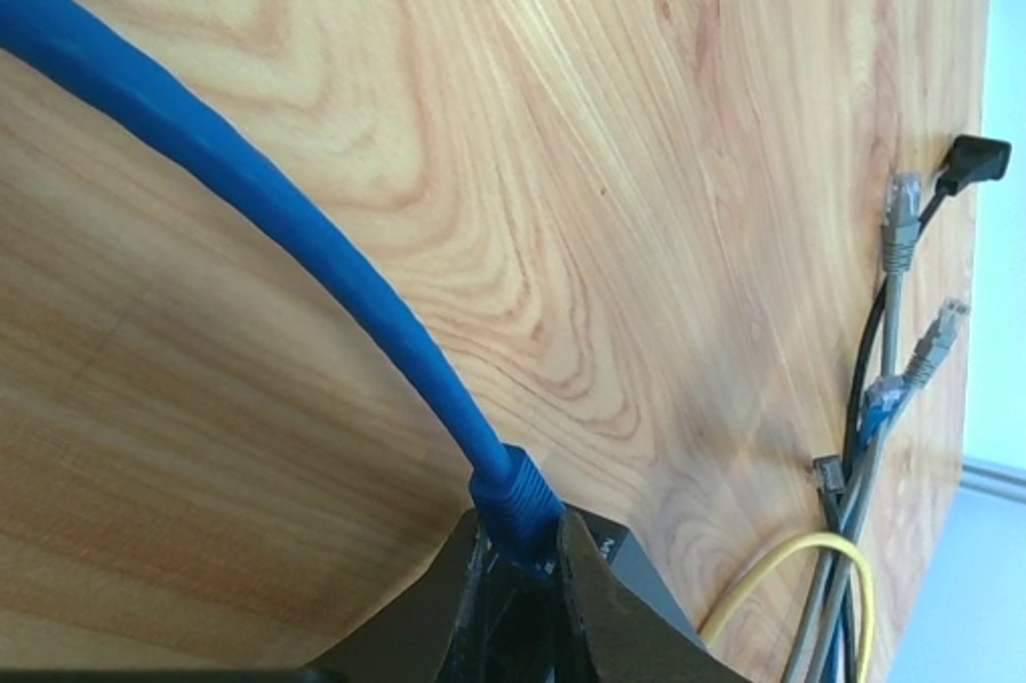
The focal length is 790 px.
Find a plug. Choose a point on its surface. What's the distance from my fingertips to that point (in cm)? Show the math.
Where the fingertips would meet: at (519, 543), depth ≈ 14.9 cm
Plug: at (976, 158), depth ≈ 38.7 cm
Ahead = object depth - fingertip depth = 38.7 - 14.9 = 23.8 cm
Right of the fingertips ≈ 22.6 cm
Down from the fingertips ≈ -15.8 cm
Straight-line distance = √(ahead² + right² + down²) = √(23.8² + 22.6² + (-15.8)²) = 36.4 cm
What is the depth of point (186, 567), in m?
0.106
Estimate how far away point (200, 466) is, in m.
0.104
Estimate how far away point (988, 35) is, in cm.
41.4
